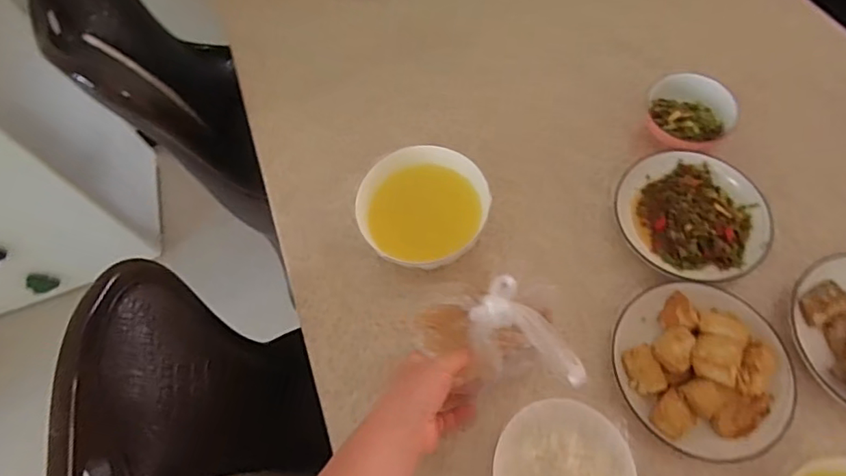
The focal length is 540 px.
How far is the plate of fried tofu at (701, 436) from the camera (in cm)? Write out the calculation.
Edge pixels: (613, 371), (794, 371)
Actual size: about 18.8 cm
Size in the image = 794 - 613 = 181 px
Distance from the camera = focal length * actual size / size in the image = 540 * 18.8 / 181 = 56.1 cm
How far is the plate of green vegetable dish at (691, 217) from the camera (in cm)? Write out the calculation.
Edge pixels: (615, 215), (772, 215)
Actual size: about 19.3 cm
Size in the image = 772 - 615 = 157 px
Distance from the camera = focal length * actual size / size in the image = 540 * 19.3 / 157 = 66.4 cm
